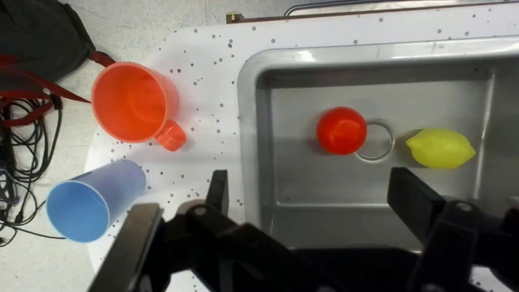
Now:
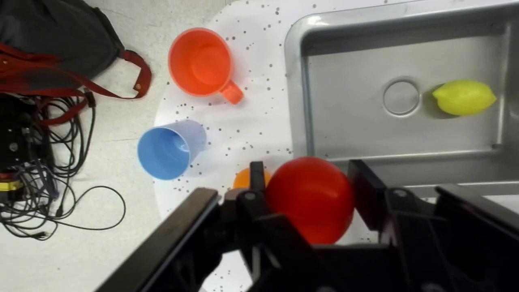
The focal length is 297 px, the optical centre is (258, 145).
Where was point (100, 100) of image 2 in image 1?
[67, 103]
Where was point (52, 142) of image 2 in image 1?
[13, 145]
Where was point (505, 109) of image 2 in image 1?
[484, 162]
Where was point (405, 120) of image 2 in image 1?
[375, 166]
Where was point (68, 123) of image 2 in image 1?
[32, 125]
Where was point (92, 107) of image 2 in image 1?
[58, 109]
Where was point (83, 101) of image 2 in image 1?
[48, 102]
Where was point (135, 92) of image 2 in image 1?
hidden
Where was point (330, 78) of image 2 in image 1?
[295, 116]
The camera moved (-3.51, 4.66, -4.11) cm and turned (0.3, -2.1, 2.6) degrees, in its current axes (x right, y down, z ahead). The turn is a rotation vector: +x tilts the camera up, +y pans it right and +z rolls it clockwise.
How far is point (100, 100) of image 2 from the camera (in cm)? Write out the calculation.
In image 1: (67, 103)
Lens distortion: small
Without the rotation = (67, 103) rotated by (-0.3, 2.1, -2.6) degrees = (81, 114)
Disparity in x = 81 - 100 = -19 px
Pixels from centre = 81 - 258 = -177 px
Depth = (focal length * move right - pixels from centre * move ahead) / disparity = (297 * (-3.51) - (-177) * (-4.11)) / (-19) = (-1042.47 - 727.47) / (-19) = -1769.94 / (-19) = 93.2 cm
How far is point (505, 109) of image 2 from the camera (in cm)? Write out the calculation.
In image 1: (484, 162)
Lens distortion: small
Without the rotation = (484, 162) rotated by (-0.3, 2.1, -2.6) degrees = (502, 153)
Disparity in y = 153 - 109 = 44 px
Pixels from centre = 153 - 145 = 8 px
Depth = (focal length * move down - pixels from centre * move ahead) / disparity = (297 * 4.66 - 8 * (-4.11)) / 44 = (1384.02 - (-32.88)) / 44 = 1416.9 / 44 = 32.2 cm
